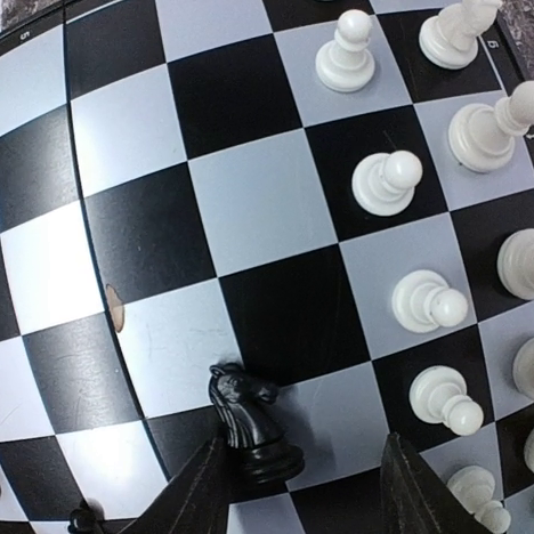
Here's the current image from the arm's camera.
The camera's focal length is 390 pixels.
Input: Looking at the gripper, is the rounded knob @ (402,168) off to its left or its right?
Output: Right
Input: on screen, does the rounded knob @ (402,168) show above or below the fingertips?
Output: Above
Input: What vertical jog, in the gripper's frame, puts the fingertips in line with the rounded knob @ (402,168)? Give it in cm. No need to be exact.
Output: 7 centimeters up
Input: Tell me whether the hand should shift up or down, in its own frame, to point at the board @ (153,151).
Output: Up
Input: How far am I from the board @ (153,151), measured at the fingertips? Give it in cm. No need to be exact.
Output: 9 centimeters
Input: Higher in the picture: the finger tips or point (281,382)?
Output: Point (281,382)
